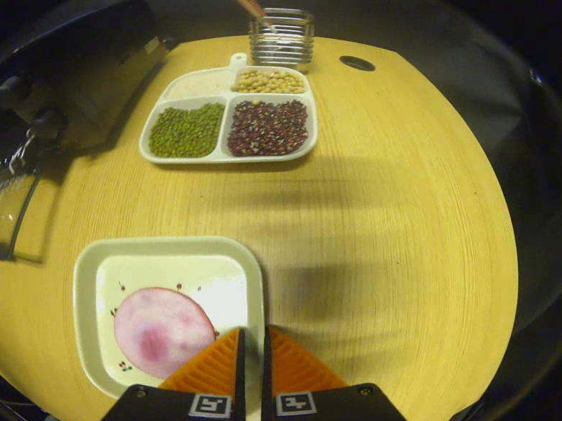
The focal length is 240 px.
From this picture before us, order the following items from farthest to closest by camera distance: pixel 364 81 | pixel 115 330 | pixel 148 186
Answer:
1. pixel 364 81
2. pixel 148 186
3. pixel 115 330

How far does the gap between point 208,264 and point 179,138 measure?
121 millimetres

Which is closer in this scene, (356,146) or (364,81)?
(356,146)

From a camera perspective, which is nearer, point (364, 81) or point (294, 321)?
point (294, 321)

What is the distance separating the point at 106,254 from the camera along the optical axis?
0.138 m

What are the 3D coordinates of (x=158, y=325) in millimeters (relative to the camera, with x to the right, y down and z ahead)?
(-77, 83, 116)

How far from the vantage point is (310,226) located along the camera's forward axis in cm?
15.9

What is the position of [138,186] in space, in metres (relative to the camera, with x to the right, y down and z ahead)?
(-0.119, -0.027, 0.169)

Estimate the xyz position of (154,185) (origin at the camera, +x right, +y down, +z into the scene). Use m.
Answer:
(-0.102, -0.026, 0.169)

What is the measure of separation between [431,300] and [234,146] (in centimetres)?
20.5

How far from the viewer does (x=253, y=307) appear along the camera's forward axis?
0.129m

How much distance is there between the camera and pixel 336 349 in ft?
0.407

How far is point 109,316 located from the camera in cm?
12.0

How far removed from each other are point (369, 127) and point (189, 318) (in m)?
0.237

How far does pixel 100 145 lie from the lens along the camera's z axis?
191 millimetres

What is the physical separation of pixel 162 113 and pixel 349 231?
205 millimetres

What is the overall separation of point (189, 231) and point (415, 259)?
0.171 meters

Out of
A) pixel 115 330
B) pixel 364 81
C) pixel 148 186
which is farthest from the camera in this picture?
pixel 364 81

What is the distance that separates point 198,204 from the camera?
16.3 centimetres

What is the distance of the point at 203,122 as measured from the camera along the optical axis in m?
0.177

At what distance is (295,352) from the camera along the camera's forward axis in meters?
0.098

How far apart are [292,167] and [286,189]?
22 mm
